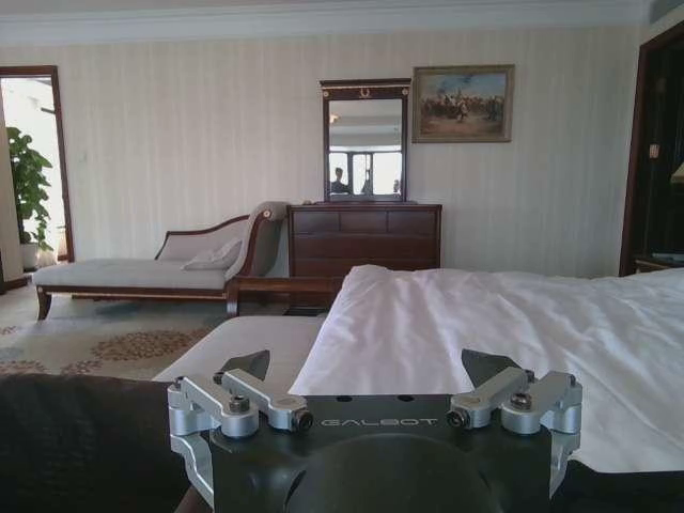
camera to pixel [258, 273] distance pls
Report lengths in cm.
307.3 cm

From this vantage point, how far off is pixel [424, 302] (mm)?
1126 mm

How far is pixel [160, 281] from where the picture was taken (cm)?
293.1 cm

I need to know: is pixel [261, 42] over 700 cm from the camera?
No

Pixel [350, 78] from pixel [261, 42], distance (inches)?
30.3 in

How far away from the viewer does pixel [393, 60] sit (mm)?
3311 mm

